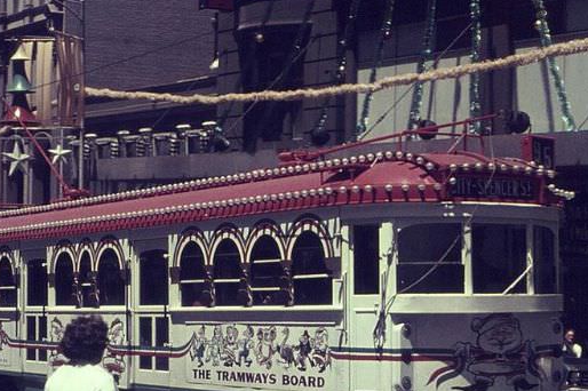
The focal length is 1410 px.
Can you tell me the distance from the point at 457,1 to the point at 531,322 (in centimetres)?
1689

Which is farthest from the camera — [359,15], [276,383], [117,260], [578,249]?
[359,15]

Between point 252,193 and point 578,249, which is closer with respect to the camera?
point 252,193

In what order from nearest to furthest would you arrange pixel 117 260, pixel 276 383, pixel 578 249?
pixel 276 383
pixel 117 260
pixel 578 249

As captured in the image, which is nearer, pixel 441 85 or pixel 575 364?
pixel 575 364

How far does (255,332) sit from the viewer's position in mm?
17238

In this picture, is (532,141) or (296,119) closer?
(532,141)

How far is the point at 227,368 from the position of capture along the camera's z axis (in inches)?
702

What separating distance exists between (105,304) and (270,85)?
16.3 metres

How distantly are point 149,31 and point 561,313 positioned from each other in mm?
41080

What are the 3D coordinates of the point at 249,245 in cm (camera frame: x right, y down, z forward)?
(-54, 61, 1732)

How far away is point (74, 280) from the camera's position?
22089mm

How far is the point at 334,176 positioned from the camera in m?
16.1

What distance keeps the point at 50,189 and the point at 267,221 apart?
39078mm

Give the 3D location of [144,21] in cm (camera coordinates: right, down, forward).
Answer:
(-589, -688, 5574)

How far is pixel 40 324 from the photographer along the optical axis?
2333cm

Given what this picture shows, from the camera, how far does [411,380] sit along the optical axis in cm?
1507

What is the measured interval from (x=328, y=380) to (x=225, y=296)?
2.56 metres

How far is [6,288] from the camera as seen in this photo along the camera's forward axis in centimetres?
2487

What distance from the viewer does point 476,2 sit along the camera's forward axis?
30147 mm

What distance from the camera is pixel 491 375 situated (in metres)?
15.4

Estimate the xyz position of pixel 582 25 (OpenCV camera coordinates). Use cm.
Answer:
(595, -350, 2905)

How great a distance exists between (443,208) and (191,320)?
15.3 ft
